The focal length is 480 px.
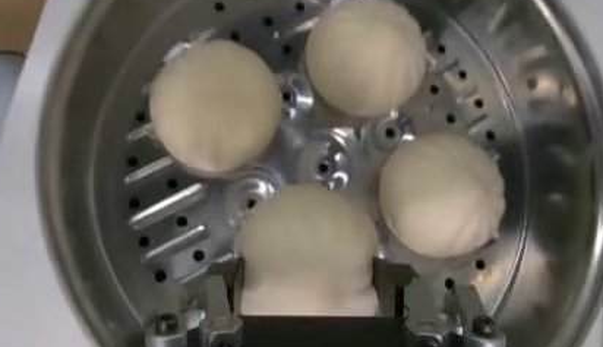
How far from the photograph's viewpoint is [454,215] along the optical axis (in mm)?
269

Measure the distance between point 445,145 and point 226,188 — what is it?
0.432ft

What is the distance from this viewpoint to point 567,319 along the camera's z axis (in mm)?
237

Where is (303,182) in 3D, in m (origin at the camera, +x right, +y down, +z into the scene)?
(0.001, 0.005, 0.297)

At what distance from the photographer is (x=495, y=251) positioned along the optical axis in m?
0.304

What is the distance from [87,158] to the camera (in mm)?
254

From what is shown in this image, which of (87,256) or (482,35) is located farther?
(482,35)

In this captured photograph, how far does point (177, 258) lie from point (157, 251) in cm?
1.3

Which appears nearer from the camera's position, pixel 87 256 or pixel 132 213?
pixel 87 256

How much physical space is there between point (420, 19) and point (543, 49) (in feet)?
0.277

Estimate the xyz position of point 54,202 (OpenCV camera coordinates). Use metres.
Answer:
(-0.111, 0.013, 0.212)

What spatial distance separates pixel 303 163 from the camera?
29.9 cm

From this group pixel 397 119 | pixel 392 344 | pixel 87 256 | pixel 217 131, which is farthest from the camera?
pixel 397 119

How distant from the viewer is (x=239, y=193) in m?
0.290

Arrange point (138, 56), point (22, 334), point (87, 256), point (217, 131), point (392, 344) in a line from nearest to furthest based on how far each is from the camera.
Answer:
point (392, 344)
point (87, 256)
point (217, 131)
point (138, 56)
point (22, 334)

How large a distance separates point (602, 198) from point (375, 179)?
12.1 centimetres

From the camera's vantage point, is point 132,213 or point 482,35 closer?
point 132,213

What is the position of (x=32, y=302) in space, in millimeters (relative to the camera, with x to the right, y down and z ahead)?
(-227, 109, 399)

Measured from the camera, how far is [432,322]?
151 millimetres

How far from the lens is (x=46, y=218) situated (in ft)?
0.677

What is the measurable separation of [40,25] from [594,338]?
2.006ft

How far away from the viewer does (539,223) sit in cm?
29.3
